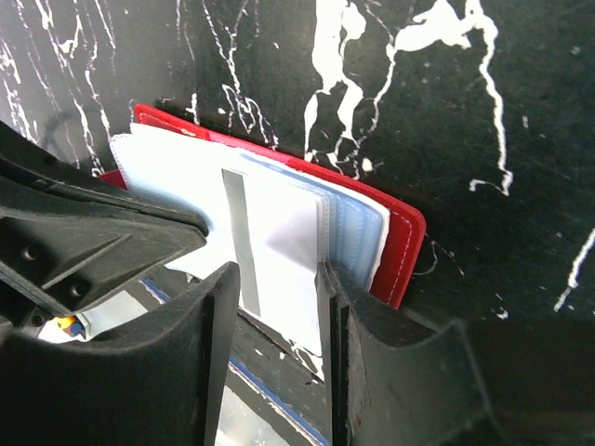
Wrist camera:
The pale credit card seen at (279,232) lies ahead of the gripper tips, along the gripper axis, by 15 millimetres.
